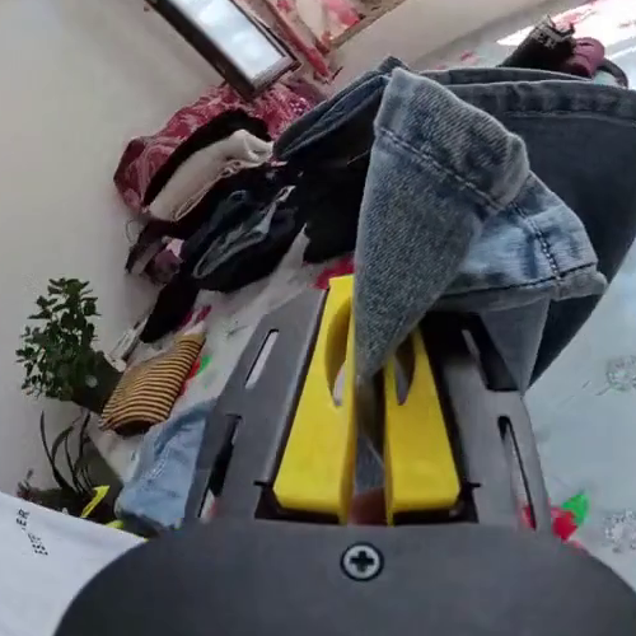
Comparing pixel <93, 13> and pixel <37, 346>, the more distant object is pixel <93, 13>.
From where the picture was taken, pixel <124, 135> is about 1.44 metres away.
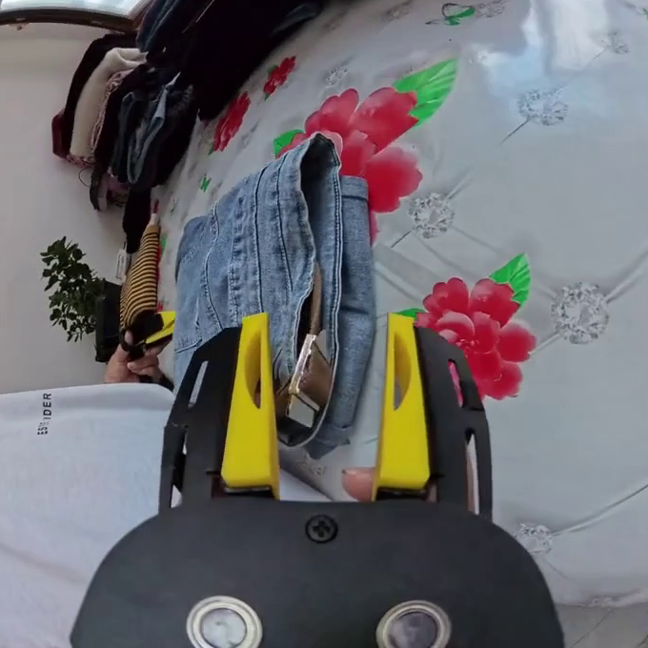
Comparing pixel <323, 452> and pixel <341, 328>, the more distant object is pixel <323, 452>.
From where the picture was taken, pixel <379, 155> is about 0.19 metres away.
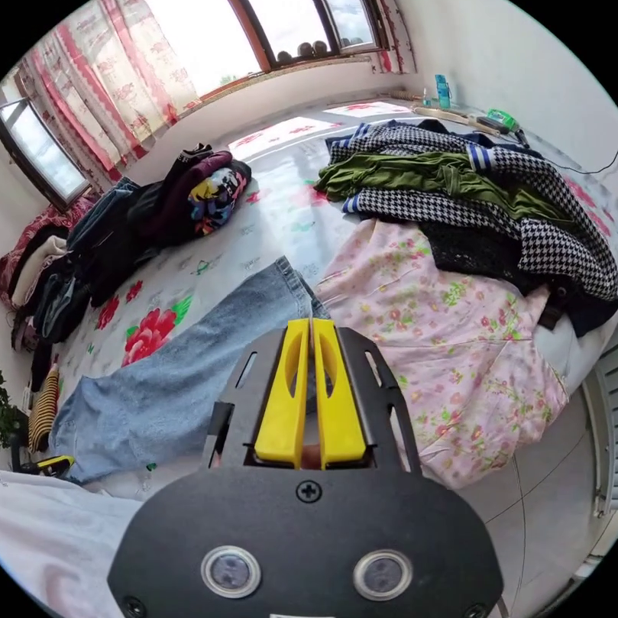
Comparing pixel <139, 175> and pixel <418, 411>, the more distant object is pixel <139, 175>.
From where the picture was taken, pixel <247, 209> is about 0.51 metres away.
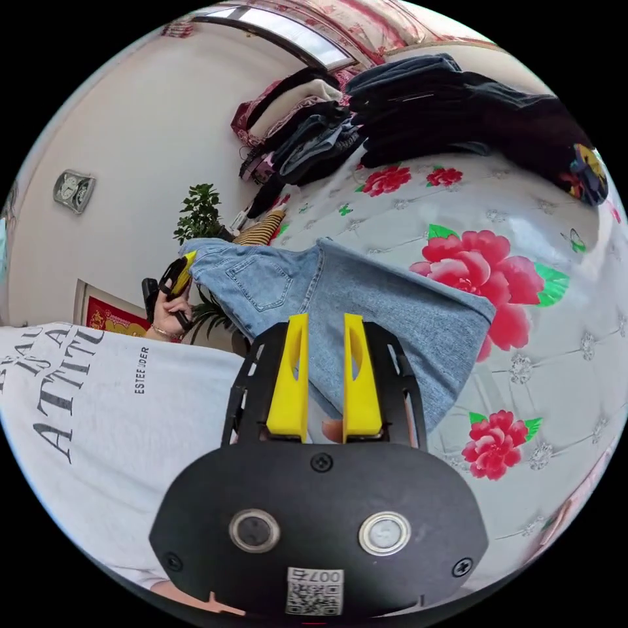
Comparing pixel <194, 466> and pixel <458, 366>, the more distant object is pixel <458, 366>.
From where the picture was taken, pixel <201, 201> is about 0.72 metres away.
